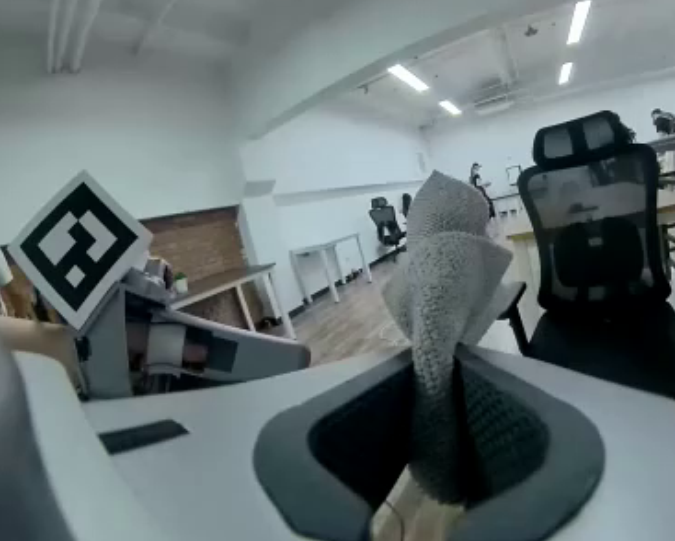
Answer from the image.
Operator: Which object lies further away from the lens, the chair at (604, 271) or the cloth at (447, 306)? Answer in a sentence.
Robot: It's the chair.
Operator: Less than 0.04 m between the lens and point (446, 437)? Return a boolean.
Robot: false
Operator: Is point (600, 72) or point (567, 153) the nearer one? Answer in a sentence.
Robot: It's point (567, 153).
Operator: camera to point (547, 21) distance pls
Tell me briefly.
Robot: About 2.168 m.
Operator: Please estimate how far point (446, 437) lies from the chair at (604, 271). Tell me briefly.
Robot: Close to 0.997 m.
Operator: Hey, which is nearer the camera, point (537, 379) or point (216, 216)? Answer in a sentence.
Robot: Point (537, 379) is in front.
